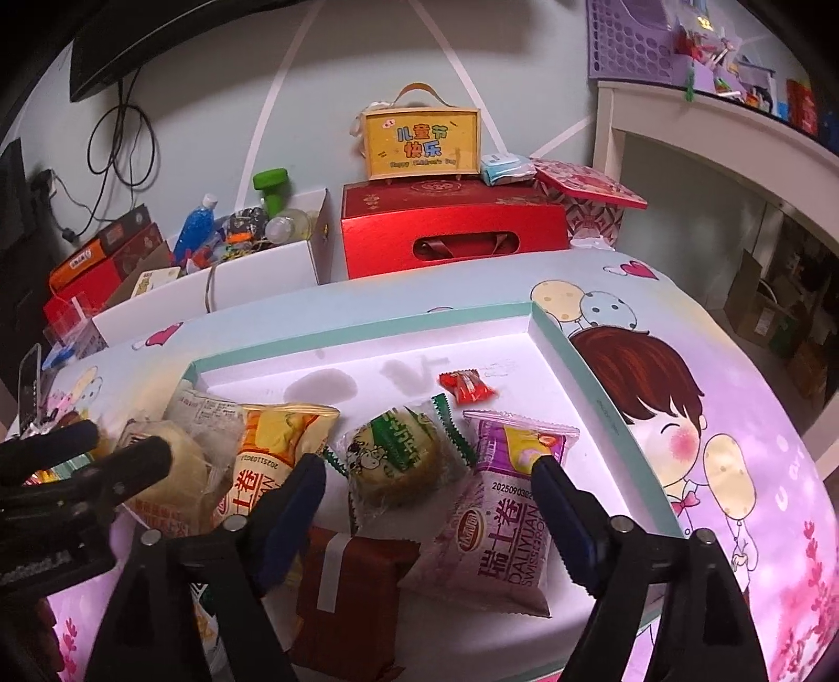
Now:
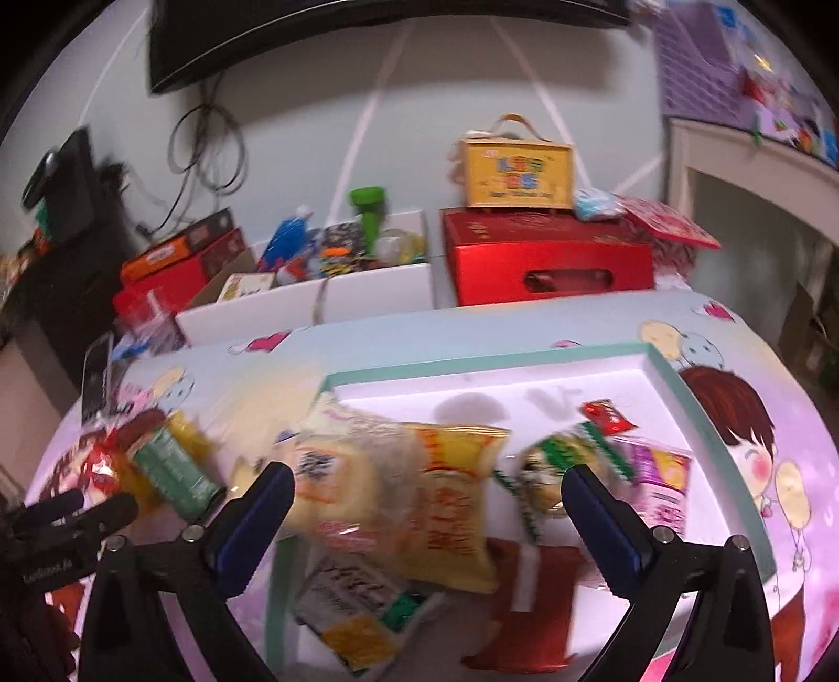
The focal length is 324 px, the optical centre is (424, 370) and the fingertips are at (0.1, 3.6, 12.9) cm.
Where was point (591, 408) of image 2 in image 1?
[450, 379]
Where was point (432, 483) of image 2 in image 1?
[239, 466]
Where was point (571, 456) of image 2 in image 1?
[403, 435]
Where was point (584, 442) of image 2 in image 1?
[420, 419]
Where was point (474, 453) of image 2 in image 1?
[288, 434]
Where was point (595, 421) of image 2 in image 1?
[452, 393]
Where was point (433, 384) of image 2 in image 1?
[288, 363]
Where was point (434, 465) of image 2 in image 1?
[245, 446]
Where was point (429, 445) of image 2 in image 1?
[249, 426]
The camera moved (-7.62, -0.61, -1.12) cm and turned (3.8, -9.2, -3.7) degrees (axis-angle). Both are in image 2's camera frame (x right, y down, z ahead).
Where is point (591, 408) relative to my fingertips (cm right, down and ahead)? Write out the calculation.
In image 1: (450, 379)
Lens distortion: too large to triangulate
Depth by eye ≈ 22.1 cm
Right of the camera ≈ 12.7 cm
Down from the camera ≈ 2.9 cm
From the fingertips = (right, down, depth) − fingertips = (12.7, 2.9, 22.1) − (0.1, 3.6, 12.9) = (12.6, -0.7, 9.2) cm
Between the fingers? no
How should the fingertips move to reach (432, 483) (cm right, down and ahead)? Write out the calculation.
In image 1: (239, 466)
Lens distortion: too large to triangulate
Depth by eye ≈ 15.7 cm
Right of the camera ≈ 0.4 cm
Down from the camera ≈ 5.7 cm
From the fingertips = (right, down, depth) − fingertips = (0.4, 5.7, 15.7) − (0.1, 3.6, 12.9) = (0.3, 2.1, 2.8) cm
Between the fingers? no
